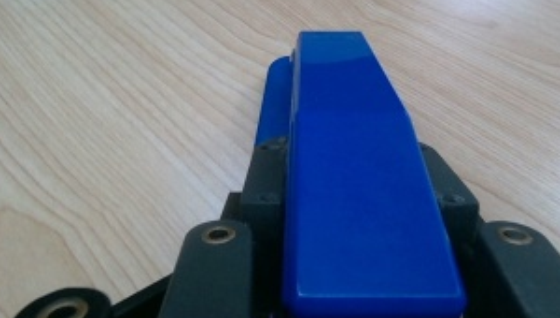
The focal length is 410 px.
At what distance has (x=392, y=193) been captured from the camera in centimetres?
7.5

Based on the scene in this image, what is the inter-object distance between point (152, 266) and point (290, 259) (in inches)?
2.92

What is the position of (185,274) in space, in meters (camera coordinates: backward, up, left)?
(-0.063, -0.017, 0.014)

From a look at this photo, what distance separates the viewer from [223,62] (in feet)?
0.611

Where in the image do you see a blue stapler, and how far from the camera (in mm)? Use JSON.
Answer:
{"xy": [361, 199], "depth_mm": 74}

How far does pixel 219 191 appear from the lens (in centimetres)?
14.2

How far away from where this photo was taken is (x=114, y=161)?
0.152 m

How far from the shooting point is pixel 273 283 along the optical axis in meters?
0.078

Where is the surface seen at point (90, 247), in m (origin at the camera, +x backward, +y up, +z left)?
(-0.130, -0.027, 0.058)

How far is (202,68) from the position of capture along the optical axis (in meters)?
0.184

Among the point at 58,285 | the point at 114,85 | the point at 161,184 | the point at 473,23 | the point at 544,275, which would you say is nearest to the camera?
the point at 544,275

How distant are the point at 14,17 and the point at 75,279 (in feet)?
0.508

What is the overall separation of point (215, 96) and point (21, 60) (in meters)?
0.092

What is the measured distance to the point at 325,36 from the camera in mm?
160

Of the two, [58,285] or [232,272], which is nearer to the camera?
[232,272]

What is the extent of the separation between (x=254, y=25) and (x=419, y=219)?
0.160 m

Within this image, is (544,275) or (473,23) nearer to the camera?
(544,275)

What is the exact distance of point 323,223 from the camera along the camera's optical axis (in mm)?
70
